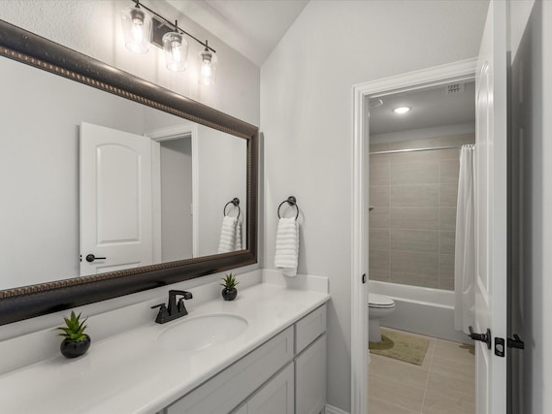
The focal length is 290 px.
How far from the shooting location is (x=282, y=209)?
79.9 inches

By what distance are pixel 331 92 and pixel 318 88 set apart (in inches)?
3.8

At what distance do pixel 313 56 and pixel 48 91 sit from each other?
1448mm

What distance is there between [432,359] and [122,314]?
8.40ft

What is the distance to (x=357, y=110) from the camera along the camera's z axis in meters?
1.72

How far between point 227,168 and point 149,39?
78 centimetres

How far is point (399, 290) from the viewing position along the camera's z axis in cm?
346

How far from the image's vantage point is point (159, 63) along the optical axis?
1.47m

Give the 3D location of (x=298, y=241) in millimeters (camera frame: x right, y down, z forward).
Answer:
(150, 231, 1935)

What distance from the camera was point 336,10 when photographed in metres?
1.81

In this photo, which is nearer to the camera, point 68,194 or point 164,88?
point 68,194

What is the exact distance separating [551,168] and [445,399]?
6.53ft

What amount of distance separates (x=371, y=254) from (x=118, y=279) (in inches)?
126

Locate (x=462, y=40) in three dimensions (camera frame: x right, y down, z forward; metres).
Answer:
(0.94, -0.84, 1.45)

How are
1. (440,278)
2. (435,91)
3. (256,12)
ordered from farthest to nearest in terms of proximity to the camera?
(440,278) → (435,91) → (256,12)

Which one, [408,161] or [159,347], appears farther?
[408,161]

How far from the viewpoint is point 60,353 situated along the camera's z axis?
107 centimetres

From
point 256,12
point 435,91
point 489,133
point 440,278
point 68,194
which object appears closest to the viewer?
point 489,133

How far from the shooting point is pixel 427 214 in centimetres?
340

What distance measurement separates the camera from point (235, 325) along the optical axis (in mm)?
1449

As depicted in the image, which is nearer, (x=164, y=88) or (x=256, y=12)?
(x=164, y=88)

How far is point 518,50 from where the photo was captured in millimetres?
1026

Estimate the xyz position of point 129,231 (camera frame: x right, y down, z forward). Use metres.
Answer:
(-0.66, 0.11, 1.36)
